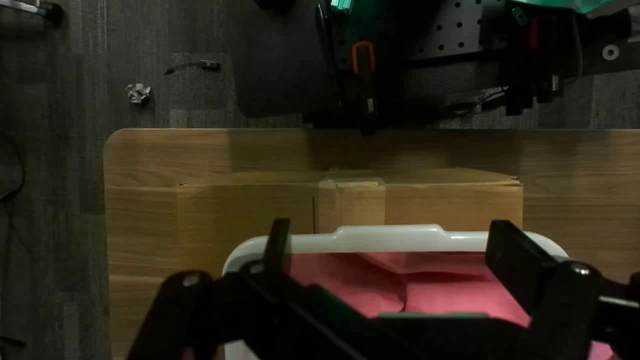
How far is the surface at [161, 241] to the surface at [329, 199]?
Roughly 440mm.
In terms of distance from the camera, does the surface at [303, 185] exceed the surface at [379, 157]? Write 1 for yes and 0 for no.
0
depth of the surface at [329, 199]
It's about 376mm away.
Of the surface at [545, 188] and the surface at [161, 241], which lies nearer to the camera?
The nearer one is the surface at [545, 188].
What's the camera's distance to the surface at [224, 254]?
Roughly 393mm.
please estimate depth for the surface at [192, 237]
Around 396mm.
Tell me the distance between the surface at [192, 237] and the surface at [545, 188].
534mm
